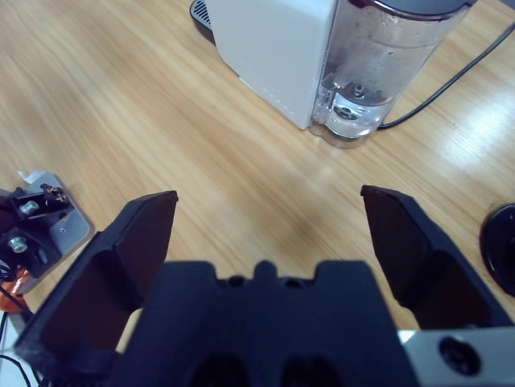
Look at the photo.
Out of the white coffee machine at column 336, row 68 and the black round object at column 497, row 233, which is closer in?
The white coffee machine is closer.

